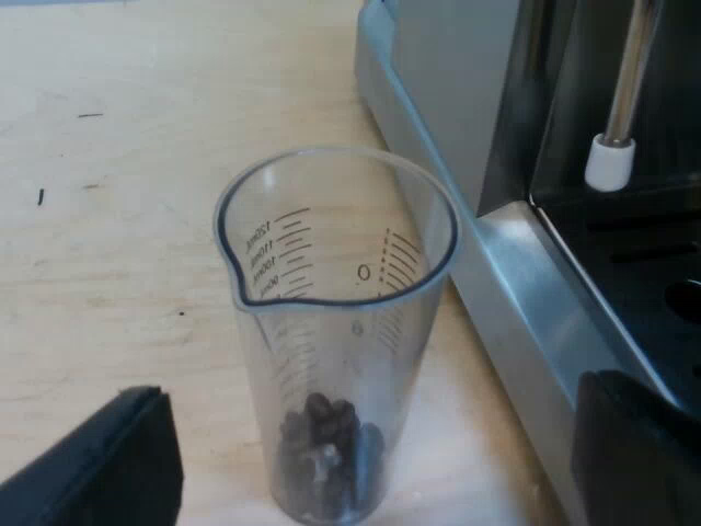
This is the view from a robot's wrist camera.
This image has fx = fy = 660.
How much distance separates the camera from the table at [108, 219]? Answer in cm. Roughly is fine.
30 centimetres

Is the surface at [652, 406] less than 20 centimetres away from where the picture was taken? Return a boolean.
true

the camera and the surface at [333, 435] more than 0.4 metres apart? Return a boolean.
false

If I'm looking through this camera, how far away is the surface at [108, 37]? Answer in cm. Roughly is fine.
42 centimetres

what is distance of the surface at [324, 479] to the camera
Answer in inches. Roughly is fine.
7 inches

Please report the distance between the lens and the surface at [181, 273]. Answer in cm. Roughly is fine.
28 centimetres

